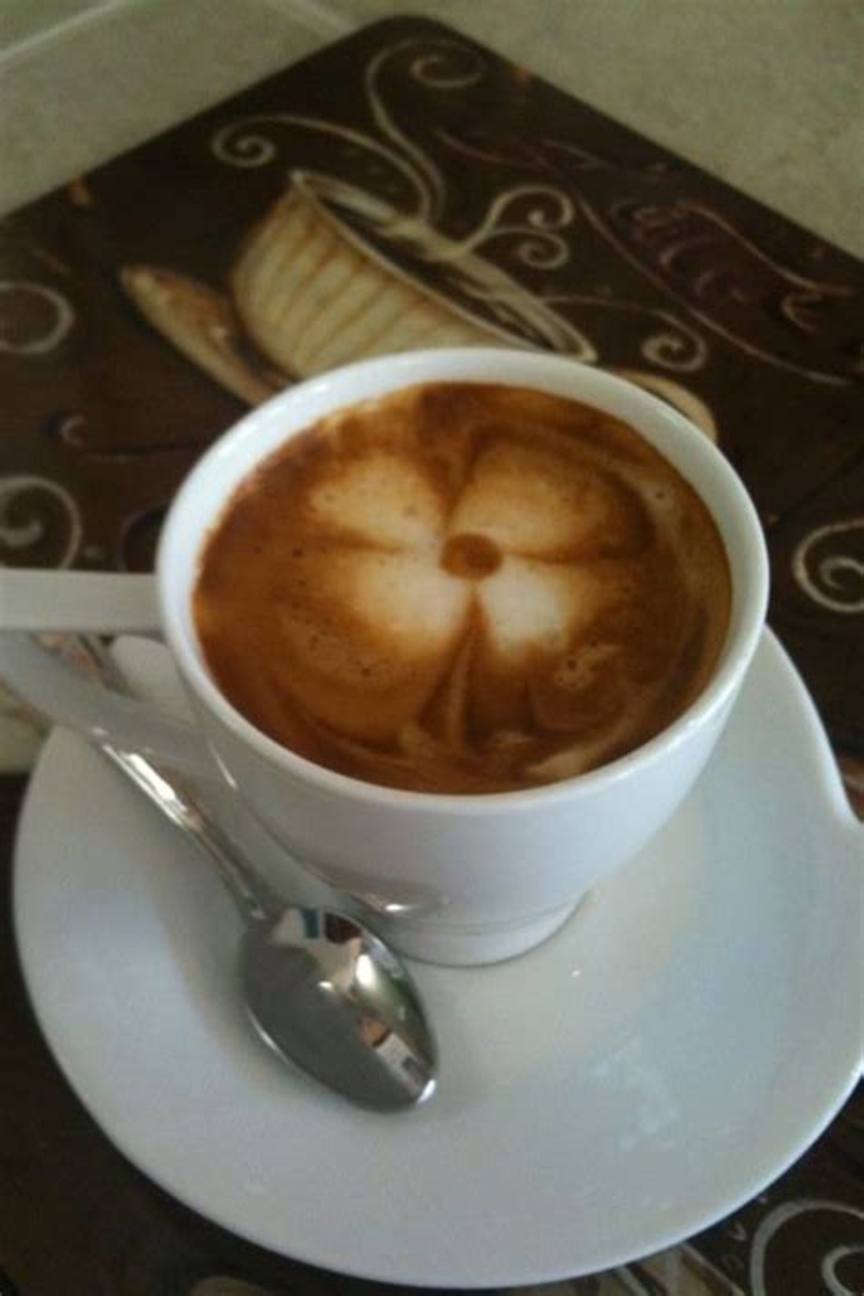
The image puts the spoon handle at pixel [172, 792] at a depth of 0.360 m.
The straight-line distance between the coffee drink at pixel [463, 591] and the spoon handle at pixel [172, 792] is 0.059 m.
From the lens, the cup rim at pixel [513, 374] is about 0.362 m away.
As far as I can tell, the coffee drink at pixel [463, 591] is 0.344 m from the camera.
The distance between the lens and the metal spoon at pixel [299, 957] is 0.341 m.
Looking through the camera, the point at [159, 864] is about 0.358 m away.
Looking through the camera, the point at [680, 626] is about 0.336 m away.
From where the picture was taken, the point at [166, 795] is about 0.360 m away.
